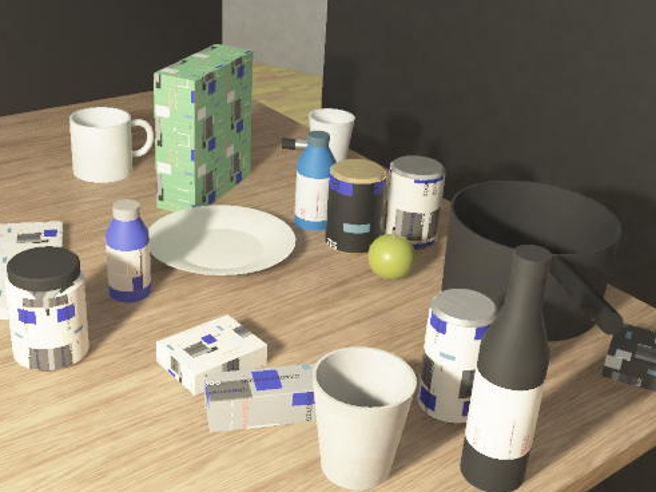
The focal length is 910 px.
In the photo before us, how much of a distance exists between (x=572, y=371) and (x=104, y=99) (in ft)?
3.399

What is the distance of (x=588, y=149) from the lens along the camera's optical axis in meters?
1.497

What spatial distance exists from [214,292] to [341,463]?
35.8cm

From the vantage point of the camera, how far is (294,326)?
1041 mm

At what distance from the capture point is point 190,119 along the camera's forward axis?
1201 mm

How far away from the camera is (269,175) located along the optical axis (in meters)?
1.410

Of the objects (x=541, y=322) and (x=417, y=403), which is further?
(x=417, y=403)

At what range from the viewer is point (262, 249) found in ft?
3.905

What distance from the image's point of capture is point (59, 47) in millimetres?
1573

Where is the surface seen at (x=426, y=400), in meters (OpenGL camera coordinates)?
(0.098, -0.153, -0.903)

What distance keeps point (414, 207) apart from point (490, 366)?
44.7 centimetres

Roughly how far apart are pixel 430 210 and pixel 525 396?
1.509ft

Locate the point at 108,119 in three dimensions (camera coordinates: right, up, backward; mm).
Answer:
(-337, 194, -1393)

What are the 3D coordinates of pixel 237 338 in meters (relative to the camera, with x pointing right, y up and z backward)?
(-0.097, -0.099, -0.966)

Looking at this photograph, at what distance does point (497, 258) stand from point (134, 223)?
411mm

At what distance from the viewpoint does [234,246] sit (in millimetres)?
1192

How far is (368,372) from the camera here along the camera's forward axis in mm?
841

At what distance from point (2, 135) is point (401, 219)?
0.708 metres

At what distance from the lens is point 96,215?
1.254 m
